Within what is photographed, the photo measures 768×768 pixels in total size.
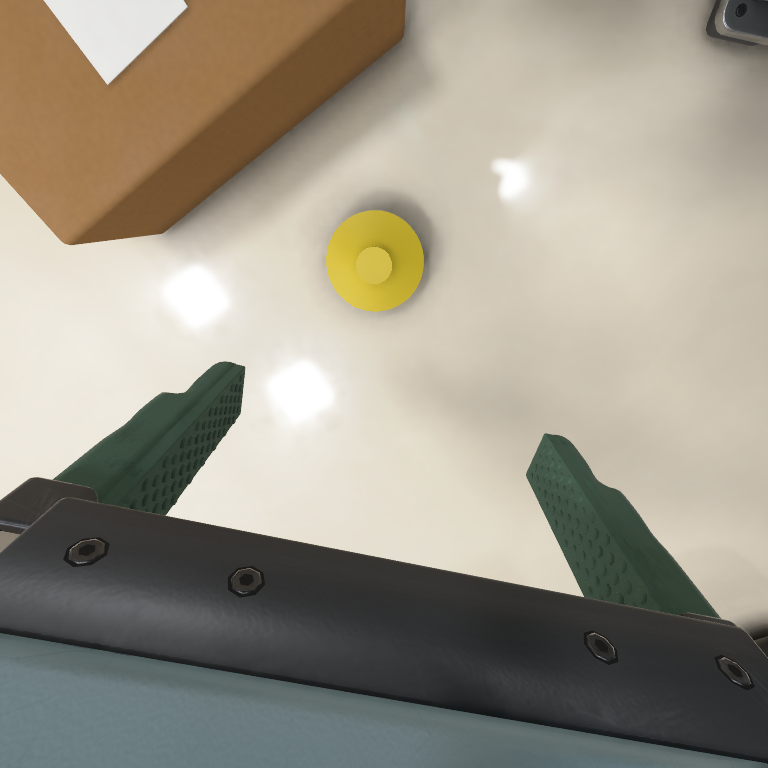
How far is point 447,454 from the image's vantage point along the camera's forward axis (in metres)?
0.528

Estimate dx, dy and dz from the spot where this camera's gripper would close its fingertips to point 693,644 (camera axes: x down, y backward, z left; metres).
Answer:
(0.025, 0.090, -0.044)

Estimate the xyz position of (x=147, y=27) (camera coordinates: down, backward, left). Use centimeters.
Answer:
(-21.4, -24.6, 14.2)

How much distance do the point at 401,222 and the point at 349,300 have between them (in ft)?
0.296

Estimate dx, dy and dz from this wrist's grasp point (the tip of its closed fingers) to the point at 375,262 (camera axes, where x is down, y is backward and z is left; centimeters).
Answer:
(-12.9, -23.3, 1.1)

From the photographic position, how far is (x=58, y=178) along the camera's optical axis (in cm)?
28.2

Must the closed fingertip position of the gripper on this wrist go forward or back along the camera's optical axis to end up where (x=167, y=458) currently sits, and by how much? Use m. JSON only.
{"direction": "back", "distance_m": 0.058}

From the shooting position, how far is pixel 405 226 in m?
0.387

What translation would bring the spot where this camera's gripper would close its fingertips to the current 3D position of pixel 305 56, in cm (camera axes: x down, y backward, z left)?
(-22.9, -11.6, 5.5)

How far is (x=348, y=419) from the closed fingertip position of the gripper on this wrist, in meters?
0.364

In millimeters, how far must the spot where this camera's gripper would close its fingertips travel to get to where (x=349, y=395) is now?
349

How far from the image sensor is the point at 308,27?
246mm

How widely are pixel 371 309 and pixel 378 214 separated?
0.090m

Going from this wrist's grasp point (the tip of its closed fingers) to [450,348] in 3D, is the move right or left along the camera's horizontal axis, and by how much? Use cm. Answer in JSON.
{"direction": "right", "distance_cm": 7.3}

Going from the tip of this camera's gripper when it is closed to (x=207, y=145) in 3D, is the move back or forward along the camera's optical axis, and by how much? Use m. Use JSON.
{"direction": "forward", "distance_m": 0.144}

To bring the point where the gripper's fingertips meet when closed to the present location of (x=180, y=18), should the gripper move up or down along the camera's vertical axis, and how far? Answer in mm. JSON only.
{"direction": "up", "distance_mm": 233}

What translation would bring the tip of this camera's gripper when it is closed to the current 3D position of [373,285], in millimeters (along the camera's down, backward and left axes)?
(-111, -247, 13)

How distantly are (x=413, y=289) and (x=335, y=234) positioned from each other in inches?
3.62

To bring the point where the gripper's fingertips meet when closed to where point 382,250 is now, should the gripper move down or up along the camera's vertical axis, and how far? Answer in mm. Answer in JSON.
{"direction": "up", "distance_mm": 139}

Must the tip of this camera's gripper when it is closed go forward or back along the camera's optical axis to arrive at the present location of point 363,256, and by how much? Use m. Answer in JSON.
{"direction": "forward", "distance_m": 0.231}
